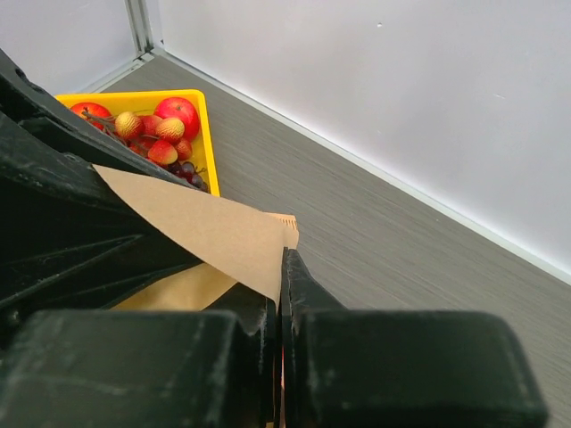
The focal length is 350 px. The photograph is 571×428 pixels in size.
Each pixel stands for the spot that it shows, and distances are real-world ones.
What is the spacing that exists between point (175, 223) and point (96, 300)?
4.4 cm

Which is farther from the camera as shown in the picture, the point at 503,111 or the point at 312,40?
the point at 312,40

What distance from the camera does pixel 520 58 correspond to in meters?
0.436

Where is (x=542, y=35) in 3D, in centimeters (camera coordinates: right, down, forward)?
(30.3, -21.1, 41.0)

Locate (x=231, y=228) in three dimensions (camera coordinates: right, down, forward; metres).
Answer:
(-0.019, 0.005, 0.123)

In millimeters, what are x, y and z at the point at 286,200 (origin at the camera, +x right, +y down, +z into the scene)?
(0, -23, 597)

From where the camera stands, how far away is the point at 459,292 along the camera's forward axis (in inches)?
21.74

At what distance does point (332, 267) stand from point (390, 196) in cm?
18.9

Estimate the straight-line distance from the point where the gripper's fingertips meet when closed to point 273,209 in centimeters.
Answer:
43.6

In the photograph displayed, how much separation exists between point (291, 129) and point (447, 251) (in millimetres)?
362

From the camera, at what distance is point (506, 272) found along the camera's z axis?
586mm

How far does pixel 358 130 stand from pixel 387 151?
66 mm

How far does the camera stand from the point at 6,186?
87mm

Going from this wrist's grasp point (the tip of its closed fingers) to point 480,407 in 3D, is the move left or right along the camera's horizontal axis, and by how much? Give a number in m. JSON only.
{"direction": "right", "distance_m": 0.019}

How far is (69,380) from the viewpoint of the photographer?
0.099 ft

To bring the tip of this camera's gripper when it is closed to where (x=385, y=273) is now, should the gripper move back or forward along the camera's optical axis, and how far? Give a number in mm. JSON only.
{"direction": "forward", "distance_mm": 403}

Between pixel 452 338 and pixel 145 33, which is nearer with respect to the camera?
pixel 452 338

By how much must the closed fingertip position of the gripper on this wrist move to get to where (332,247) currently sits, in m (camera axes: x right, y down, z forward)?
(0.076, 0.036, 0.413)

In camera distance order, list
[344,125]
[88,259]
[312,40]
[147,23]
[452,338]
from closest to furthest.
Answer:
1. [452,338]
2. [88,259]
3. [312,40]
4. [344,125]
5. [147,23]

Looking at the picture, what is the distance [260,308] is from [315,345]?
5.1cm

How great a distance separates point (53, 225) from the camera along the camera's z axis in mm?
101

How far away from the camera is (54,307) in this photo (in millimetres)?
117

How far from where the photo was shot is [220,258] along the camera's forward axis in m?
0.110

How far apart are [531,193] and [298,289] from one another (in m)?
0.596

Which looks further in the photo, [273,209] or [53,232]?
[273,209]

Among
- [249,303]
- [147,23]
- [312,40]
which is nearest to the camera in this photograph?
[249,303]

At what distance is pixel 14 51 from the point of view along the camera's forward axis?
56.9 centimetres
